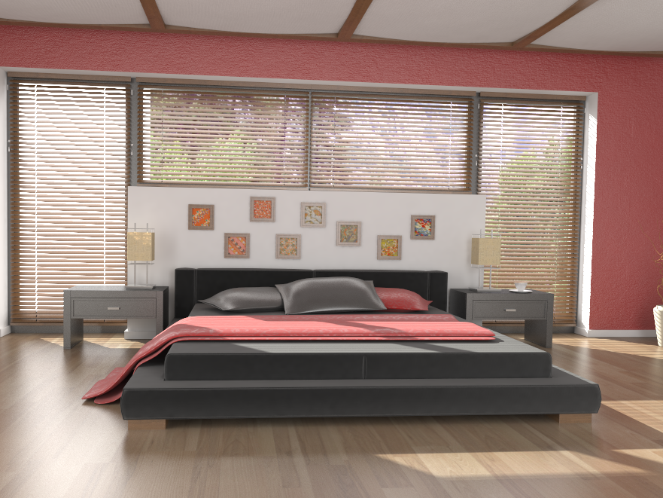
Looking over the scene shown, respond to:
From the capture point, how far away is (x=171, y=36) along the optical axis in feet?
17.4

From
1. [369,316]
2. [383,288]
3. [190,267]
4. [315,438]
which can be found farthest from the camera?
[190,267]

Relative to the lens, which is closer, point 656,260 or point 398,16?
point 398,16

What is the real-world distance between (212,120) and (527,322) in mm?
3108

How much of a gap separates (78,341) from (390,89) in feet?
10.7

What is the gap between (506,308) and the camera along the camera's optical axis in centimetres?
518

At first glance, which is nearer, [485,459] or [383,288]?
[485,459]

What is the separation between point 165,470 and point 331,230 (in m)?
3.22

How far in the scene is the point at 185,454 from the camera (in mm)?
2567

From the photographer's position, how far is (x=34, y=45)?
515 centimetres

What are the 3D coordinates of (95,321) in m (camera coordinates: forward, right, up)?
(5.44, -1.95, -0.60)

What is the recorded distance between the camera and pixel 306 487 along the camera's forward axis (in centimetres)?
227

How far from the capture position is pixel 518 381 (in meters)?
3.15

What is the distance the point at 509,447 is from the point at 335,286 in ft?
6.98

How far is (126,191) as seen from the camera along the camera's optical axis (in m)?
5.49

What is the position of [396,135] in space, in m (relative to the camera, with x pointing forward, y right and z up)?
(5.73, 0.55, 0.97)

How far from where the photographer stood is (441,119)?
5.80m

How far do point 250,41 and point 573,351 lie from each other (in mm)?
3490

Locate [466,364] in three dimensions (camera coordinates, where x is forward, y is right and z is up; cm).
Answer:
(320, 65, -55)

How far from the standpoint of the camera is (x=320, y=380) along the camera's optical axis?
10.1 feet

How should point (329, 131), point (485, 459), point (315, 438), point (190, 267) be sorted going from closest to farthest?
point (485, 459)
point (315, 438)
point (190, 267)
point (329, 131)

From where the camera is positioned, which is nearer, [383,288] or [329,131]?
[383,288]

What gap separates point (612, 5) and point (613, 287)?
249cm
